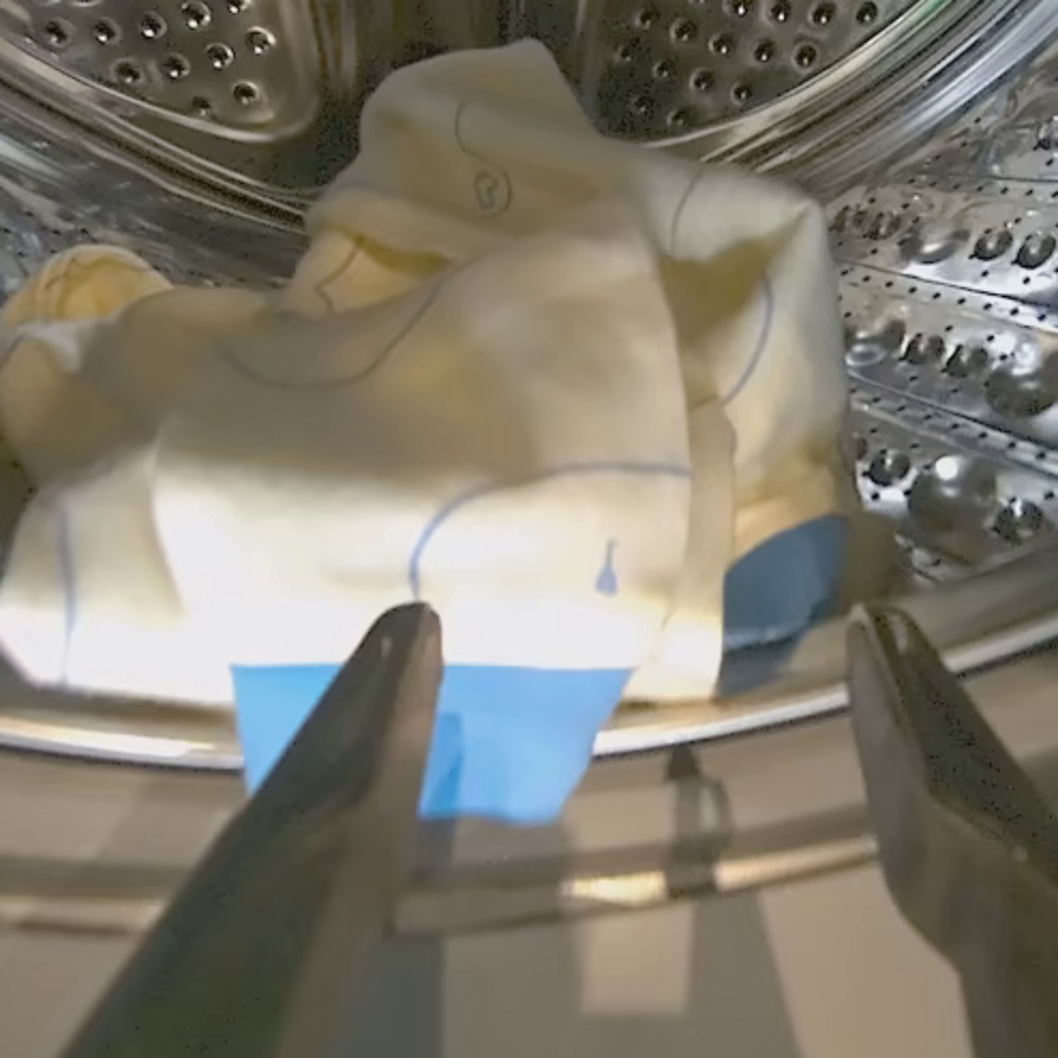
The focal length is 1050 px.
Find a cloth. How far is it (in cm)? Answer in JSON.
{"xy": [497, 429], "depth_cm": 15.1}
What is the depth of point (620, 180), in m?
0.19
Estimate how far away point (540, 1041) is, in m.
0.15
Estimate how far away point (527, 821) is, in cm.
16.7
